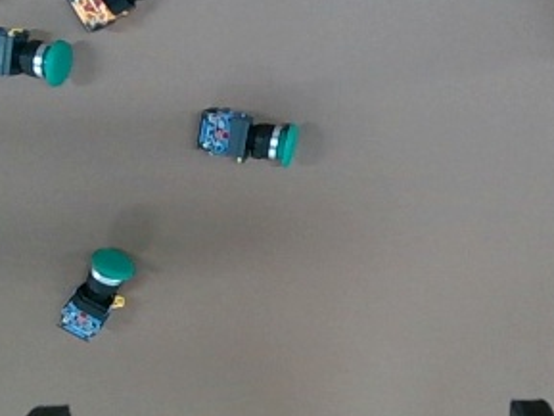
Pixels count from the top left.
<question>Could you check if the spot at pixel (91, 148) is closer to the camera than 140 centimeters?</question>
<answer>Yes.</answer>
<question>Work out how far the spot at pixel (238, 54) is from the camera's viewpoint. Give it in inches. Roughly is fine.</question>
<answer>About 24 inches.</answer>
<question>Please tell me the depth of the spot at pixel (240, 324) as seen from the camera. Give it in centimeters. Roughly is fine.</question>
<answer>About 69 centimeters.</answer>
